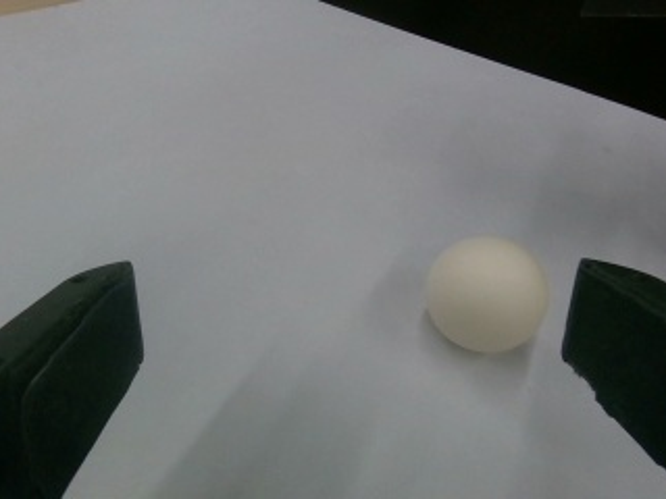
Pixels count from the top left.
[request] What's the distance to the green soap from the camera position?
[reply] not in this picture
[request] Now determine: the spot at pixel x=550, y=473 or the spot at pixel x=78, y=323, which is farther from the camera?
[reply] the spot at pixel x=550, y=473
[request] Range to the spot at pixel x=334, y=398?
[reply] 5.8 inches
[request] whether the spot at pixel x=444, y=53 is farther from the viewer than the ball
[reply] yes
